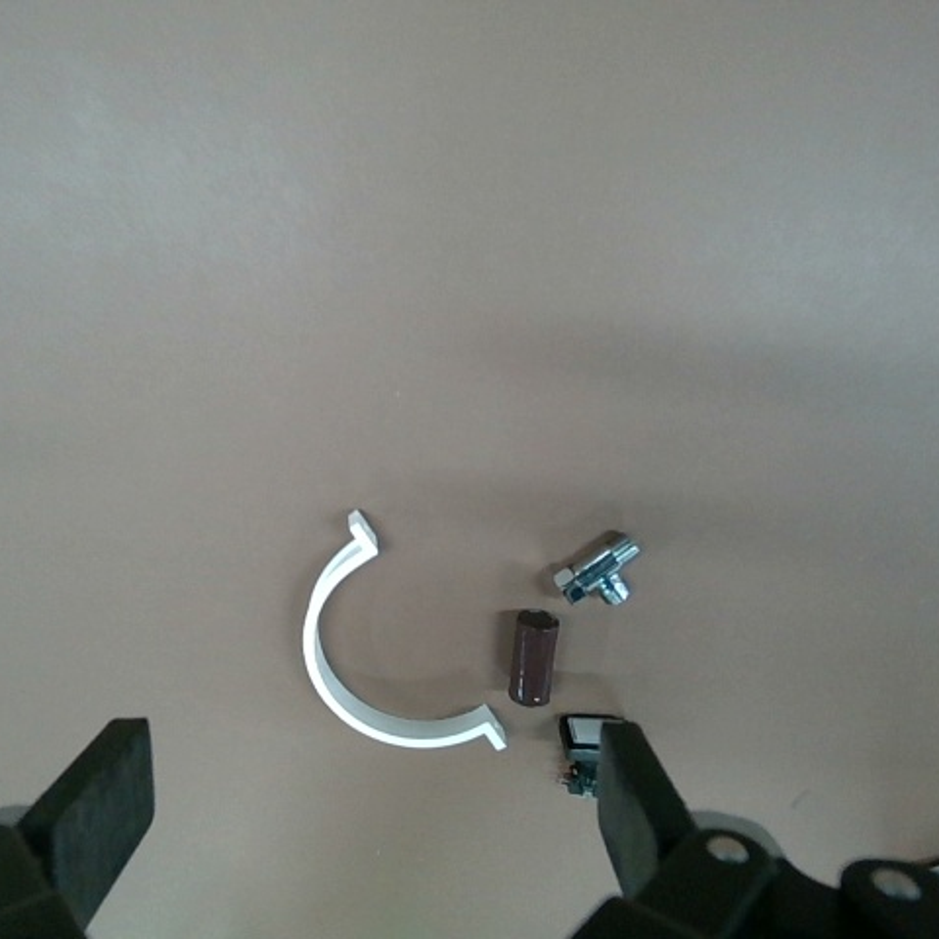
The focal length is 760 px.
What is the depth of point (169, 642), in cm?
53.3
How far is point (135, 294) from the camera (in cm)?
46.7
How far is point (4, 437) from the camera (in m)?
0.490
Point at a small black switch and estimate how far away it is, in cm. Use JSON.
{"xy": [581, 736], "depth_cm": 53.7}
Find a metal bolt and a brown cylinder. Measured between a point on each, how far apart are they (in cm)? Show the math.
Metal bolt: pixel (597, 572), depth ~ 50.6 cm
Brown cylinder: pixel (535, 658), depth ~ 51.8 cm
Gap across the image ~ 7.2 cm
Depth gap = 51.8 - 50.6 = 1.2 cm
Total distance = sqrt(gap across the image**2 + depth gap**2) = sqrt(7.2**2 + 1.2**2) = 7.3 cm
